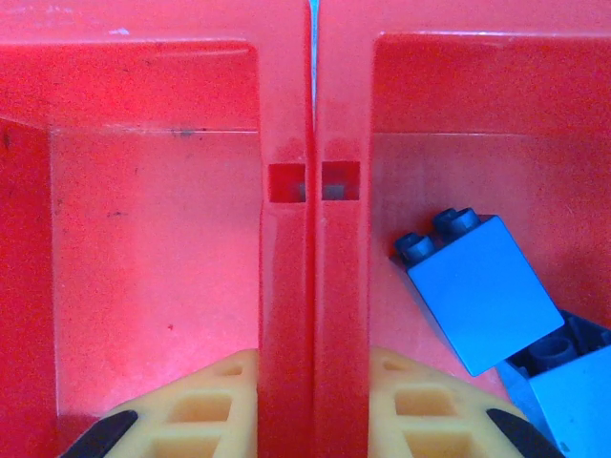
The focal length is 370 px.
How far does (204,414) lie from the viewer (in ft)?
0.221

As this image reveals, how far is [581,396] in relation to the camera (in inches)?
4.26

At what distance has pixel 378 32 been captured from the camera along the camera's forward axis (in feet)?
0.210

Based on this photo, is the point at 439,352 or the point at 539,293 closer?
the point at 539,293

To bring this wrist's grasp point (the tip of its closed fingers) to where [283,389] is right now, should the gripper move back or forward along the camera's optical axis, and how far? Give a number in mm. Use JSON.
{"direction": "back", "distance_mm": 26}

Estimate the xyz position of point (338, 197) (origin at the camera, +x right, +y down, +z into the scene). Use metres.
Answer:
(0.006, -0.006, 0.066)

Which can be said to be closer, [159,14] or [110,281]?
[159,14]

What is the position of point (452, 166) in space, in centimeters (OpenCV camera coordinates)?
(5.4, -2.3, 13.7)

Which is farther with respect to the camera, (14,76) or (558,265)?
(558,265)

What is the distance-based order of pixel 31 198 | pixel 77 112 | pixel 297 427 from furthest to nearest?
pixel 31 198 > pixel 77 112 > pixel 297 427

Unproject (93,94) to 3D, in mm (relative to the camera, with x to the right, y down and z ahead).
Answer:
(-60, -38, 104)

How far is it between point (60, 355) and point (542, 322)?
0.596 ft

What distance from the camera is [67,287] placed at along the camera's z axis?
0.509ft

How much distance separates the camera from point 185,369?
0.152 meters

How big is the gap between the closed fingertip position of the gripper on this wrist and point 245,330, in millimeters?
60

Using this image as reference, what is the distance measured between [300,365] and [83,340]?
13.2 centimetres

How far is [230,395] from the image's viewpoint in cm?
6.9

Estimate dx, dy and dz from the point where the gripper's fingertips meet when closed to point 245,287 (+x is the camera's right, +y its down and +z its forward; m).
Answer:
(-0.025, -0.012, 0.054)

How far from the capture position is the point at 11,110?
0.119 m

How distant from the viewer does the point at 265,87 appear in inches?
2.59

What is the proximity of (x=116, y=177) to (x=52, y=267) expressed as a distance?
48 mm

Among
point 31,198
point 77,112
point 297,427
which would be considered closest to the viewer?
point 297,427

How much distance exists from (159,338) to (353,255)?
0.390 feet

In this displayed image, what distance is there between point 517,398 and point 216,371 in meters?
0.105

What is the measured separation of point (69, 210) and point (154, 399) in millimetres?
116

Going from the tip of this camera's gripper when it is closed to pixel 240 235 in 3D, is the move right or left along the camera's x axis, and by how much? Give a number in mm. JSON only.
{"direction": "left", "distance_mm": 27}

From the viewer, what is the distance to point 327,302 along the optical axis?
0.065m
